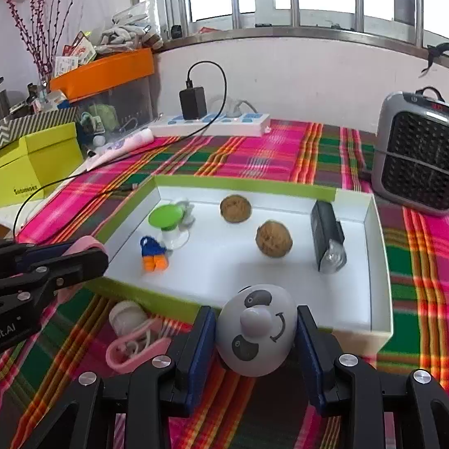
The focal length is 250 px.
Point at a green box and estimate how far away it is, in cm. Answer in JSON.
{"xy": [44, 156], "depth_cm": 32.2}
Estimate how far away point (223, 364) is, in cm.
15.3
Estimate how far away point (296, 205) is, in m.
0.248
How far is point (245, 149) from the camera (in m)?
0.378
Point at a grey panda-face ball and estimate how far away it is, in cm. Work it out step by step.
Location: (256, 325)
Endpoints: (216, 325), (294, 334)
Span in pixels = sqrt((294 - 216)**2 + (334 - 325)**2) = 79 px
True span ~ 3.5 cm
Depth = focal length * true span / span in pixels = 250 * 3.5 / 79 = 11.1 cm
